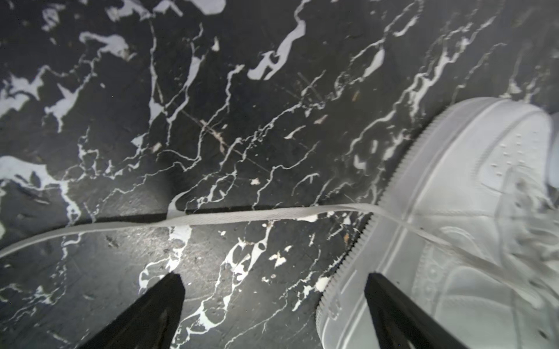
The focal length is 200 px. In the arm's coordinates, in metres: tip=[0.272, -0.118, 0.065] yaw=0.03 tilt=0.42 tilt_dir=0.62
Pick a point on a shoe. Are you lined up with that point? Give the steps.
Shoe: pixel (488, 137)
Going straight down, the gripper lands at: (247, 223)
Offset right in the image ≈ 0.183 m
Offset up in the image ≈ 0.058 m
Image right, in the arm's axes = (cos(yaw), sin(yaw)) = (cos(0.03), sin(0.03)) = (1.000, 0.030)
Image up, in the arm's axes = (-sin(yaw), cos(yaw)) = (-0.030, 1.000)
Move = offset right × image right + offset up × image up = 0.183 × (1.000, 0.030) + 0.058 × (-0.030, 1.000) = (0.181, 0.063) m
Target = tip + move = (0.272, -0.118) + (0.181, 0.063) = (0.453, -0.055) m
Distance to move = √(0.181² + 0.063²) = 0.192 m
Lined up (within 0.02 m)? 0.192 ≥ 0.02, so no
